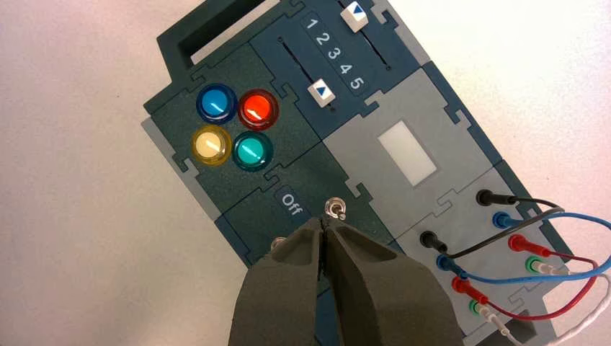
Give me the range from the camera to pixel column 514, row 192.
24.1 centimeters
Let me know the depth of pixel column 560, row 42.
31.7 centimeters
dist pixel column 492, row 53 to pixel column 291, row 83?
23.0 centimeters
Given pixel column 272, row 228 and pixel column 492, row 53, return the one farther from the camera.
pixel column 492, row 53
